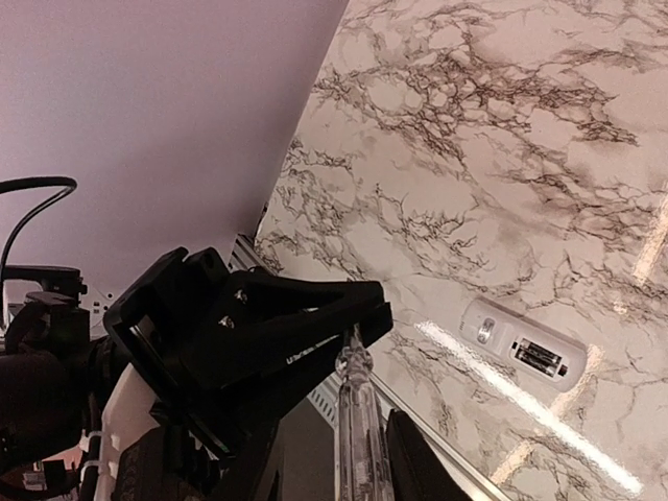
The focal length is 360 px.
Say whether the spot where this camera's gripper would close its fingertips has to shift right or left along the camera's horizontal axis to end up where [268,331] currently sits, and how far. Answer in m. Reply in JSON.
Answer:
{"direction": "left", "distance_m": 0.023}

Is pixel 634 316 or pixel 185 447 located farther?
pixel 634 316

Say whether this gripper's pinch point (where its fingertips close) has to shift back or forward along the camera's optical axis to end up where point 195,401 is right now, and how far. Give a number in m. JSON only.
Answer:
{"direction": "forward", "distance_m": 0.039}

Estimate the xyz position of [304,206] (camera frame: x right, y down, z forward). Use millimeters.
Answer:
(-37, -72, 616)

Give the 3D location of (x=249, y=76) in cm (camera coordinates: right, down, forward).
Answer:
(-14.0, -31.7, 60.7)

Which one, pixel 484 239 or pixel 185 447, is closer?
pixel 185 447

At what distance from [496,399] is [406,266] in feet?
0.642

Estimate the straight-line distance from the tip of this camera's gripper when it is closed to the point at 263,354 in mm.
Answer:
45

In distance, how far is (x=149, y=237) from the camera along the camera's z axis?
0.671m

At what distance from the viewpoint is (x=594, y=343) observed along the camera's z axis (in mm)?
266

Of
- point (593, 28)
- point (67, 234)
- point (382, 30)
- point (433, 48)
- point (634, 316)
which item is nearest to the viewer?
point (634, 316)

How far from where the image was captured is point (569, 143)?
300mm

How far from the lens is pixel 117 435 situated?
10.1 centimetres

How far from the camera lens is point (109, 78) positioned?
0.476 meters

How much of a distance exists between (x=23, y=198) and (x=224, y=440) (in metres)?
0.631

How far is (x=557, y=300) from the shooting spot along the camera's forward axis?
0.301 metres

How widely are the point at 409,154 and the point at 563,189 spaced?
209 millimetres

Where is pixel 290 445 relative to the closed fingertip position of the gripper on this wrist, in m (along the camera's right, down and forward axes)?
(-0.065, 0.301, 0.483)

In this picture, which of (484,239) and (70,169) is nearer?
(484,239)

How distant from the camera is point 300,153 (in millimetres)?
641

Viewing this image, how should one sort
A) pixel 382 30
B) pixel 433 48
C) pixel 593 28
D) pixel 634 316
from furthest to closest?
pixel 382 30, pixel 433 48, pixel 593 28, pixel 634 316

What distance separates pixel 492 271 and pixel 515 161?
12.3cm

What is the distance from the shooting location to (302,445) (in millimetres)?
555

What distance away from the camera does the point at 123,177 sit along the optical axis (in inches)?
22.80

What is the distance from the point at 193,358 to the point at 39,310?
0.492 ft

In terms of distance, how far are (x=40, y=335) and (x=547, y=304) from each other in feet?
1.390

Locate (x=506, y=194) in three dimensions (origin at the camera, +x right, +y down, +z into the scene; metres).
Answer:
(0.196, -0.057, 0.354)
